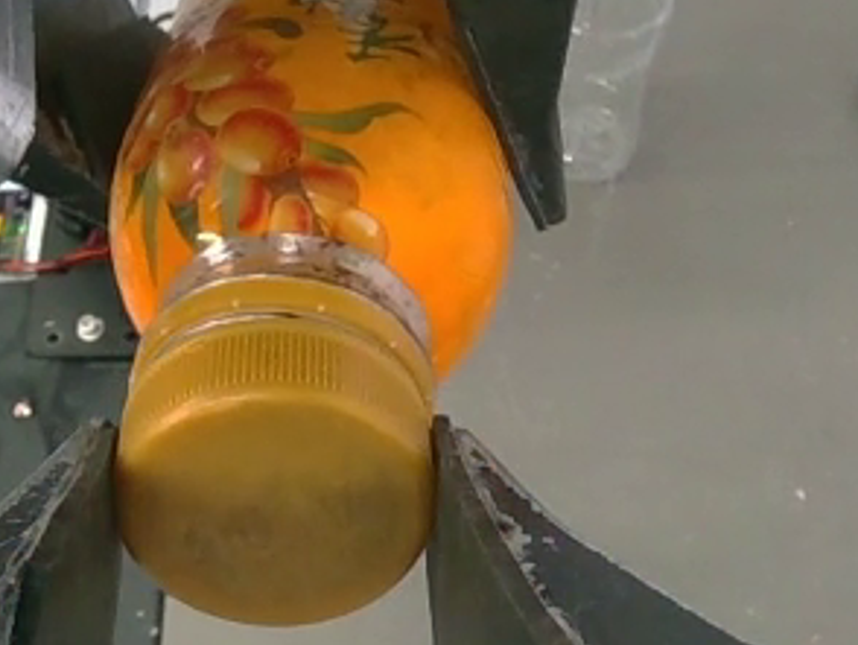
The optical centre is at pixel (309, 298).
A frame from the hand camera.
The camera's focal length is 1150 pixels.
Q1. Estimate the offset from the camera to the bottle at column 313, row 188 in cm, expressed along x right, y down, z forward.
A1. [0.1, -1.5, 15.2]

